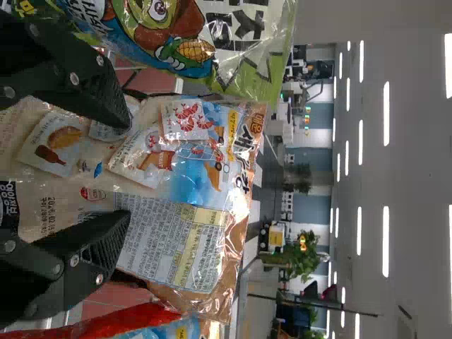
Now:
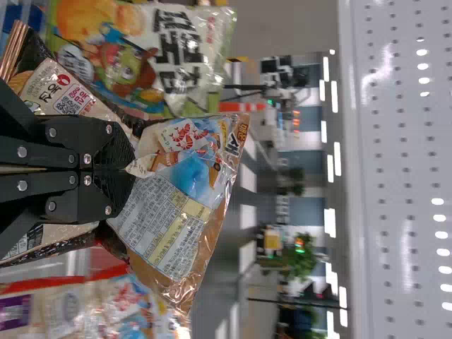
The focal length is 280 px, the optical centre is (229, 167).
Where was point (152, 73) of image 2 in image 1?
[198, 14]
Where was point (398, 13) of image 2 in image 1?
out of view
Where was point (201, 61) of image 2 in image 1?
[266, 4]
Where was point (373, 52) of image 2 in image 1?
out of view
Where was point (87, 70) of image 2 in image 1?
[99, 2]
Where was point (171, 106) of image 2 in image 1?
[220, 70]
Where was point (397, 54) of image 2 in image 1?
out of view
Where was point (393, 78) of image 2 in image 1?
out of view
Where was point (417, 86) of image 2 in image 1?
out of view
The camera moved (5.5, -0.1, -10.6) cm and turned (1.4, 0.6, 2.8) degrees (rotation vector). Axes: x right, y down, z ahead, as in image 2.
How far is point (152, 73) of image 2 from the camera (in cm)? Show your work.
Same point in image 1: (198, 14)
Lens distortion: small
Corrected for the turn = (198, 14) rotated by (-1.4, -0.6, -2.8) degrees = (188, 24)
Parallax in y = 24 - 73 = -49 px
Pixels from centre = 24 - 167 = -143 px
Depth = (focal length * move down - pixels from centre * move ahead) / parallax = (280 * (-0.1) - (-143) * (-10.6)) / (-49) = (-28 - 1515.8) / (-49) = -1543.8 / (-49) = 31.5 cm
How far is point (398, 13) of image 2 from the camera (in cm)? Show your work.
Same point in image 1: out of view, so can't triangulate
Estimated depth ≈ 31.7 cm
